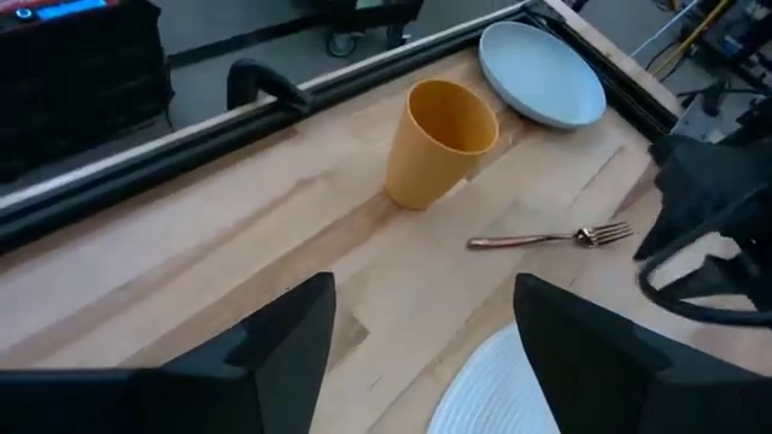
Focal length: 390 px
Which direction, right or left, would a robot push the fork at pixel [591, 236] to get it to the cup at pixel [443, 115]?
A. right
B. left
B
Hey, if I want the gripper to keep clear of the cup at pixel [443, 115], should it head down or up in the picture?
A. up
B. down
B
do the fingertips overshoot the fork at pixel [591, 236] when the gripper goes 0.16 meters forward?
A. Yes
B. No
B
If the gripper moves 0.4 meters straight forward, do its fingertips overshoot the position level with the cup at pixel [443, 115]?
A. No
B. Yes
B
